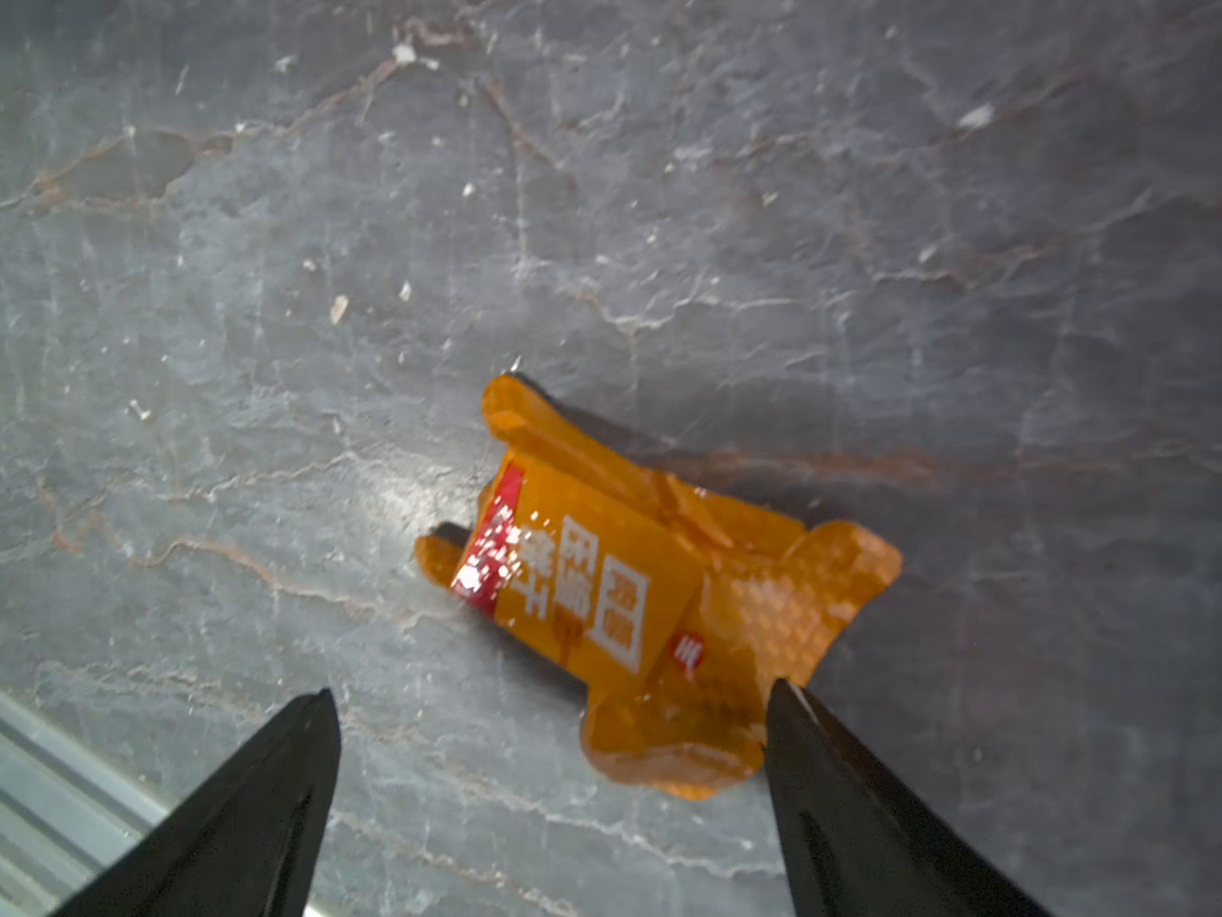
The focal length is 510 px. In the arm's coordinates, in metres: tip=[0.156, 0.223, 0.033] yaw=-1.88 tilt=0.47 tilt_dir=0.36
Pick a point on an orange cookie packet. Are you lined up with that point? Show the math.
Orange cookie packet: at (684, 597)
Going straight down, the gripper lands at: (579, 667)
Offset right in the image ≈ 0.023 m
Offset up in the image ≈ 0.024 m
Image right, in the arm's axes = (cos(yaw), sin(yaw)) = (cos(-1.88), sin(-1.88)) = (-0.304, -0.953)
Image up, in the arm's axes = (-sin(yaw), cos(yaw)) = (0.953, -0.304)
Move = offset right * image right + offset up * image up = 0.023 * (-0.304, -0.953) + 0.024 * (0.953, -0.304) = (0.016, -0.029) m
Target = tip + move = (0.156, 0.223) + (0.016, -0.029) = (0.172, 0.194) m
Distance to move = sqrt(0.016^2 + (-0.029)^2) = 0.033 m
Lined up (within 0.02 m)? 0.033 >= 0.02, so no
